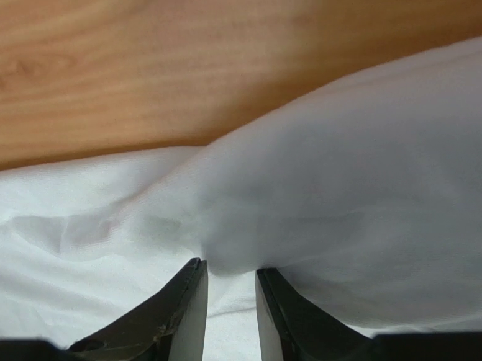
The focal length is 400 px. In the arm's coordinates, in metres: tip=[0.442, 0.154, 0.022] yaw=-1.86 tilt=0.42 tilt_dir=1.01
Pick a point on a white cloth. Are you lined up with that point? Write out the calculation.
White cloth: at (418, 180)
Going straight down, the gripper lands at: (230, 262)
Gap right in the image ≈ 0.051 m
Gap up in the image ≈ 0.058 m
Image right, in the arm's axes = (cos(yaw), sin(yaw)) = (cos(-1.86), sin(-1.86)) = (-0.285, -0.958)
Image up, in the arm's axes = (-sin(yaw), cos(yaw)) = (0.958, -0.285)
Move = gap right * image right + gap up * image up = 0.051 * (-0.285, -0.958) + 0.058 * (0.958, -0.285) = (0.041, -0.065) m
Goal = tip + move = (0.442, 0.154) + (0.041, -0.065) = (0.483, 0.089) m
Length of the move = sqrt(0.041^2 + (-0.065)^2) = 0.077 m
Lined up (within 0.02 m)? 0.077 >= 0.02, so no
